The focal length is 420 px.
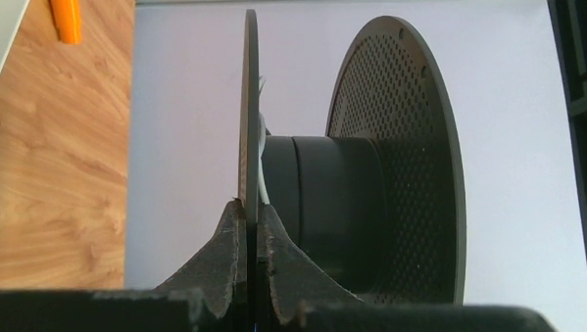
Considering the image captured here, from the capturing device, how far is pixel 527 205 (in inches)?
36.34

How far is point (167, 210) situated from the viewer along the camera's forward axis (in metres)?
0.873

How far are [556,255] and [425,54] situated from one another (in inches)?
36.25

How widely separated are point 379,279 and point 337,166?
51 millimetres

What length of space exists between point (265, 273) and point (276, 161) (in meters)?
0.105

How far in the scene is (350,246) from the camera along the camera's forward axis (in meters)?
0.182

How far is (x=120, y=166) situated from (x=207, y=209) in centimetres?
20.5

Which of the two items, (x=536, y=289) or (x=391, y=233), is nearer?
(x=391, y=233)

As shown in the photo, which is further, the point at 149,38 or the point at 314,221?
the point at 149,38

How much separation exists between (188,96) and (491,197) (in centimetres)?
68.1

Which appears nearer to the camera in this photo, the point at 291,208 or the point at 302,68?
the point at 291,208

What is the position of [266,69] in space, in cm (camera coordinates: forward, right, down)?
(94.8, -6.3, -21.7)

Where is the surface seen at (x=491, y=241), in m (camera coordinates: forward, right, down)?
(0.907, 0.404, 0.155)

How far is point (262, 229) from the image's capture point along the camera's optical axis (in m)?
0.116

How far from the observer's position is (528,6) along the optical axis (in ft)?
3.277

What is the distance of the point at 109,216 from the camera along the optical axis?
0.705m

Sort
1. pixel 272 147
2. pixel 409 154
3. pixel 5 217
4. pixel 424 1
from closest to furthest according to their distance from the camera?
pixel 409 154 → pixel 272 147 → pixel 5 217 → pixel 424 1

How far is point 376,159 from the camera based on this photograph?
0.637 ft

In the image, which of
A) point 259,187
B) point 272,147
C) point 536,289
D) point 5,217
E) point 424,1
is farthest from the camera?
point 424,1

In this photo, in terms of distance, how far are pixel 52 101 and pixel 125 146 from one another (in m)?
0.291

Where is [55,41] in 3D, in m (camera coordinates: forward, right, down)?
(0.520, -0.309, -0.161)

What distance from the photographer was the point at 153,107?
908 millimetres

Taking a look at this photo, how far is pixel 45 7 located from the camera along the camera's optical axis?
19.44 inches
